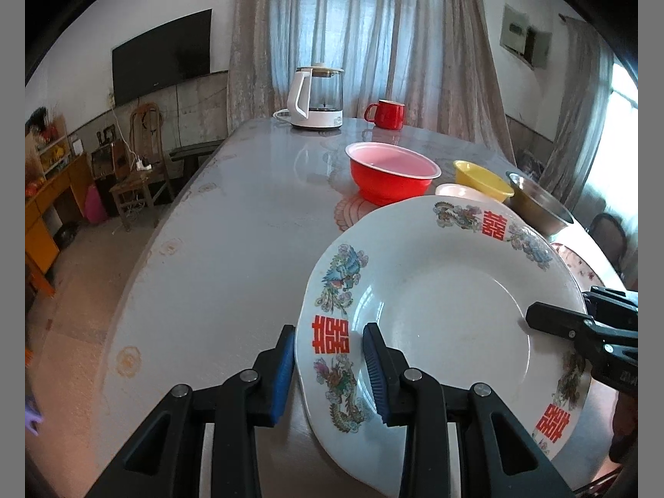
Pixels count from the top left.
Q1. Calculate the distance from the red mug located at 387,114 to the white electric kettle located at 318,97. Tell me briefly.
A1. 22.6 cm or so.

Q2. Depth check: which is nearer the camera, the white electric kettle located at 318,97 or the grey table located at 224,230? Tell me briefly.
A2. The grey table.

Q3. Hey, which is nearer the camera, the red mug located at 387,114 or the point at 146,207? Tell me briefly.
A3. The red mug located at 387,114, I think.

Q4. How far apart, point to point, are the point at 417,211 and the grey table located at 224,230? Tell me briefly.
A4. Looks like 17.9 cm.

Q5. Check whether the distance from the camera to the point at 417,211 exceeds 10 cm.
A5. yes

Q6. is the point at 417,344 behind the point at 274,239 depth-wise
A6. no

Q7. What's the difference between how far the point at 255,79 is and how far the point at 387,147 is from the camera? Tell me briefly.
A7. Roughly 95.4 cm farther from the camera.

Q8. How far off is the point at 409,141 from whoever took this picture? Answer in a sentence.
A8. It's roughly 52.3 cm from the lens.

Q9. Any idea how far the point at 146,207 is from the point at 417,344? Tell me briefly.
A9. Just about 243.3 cm.

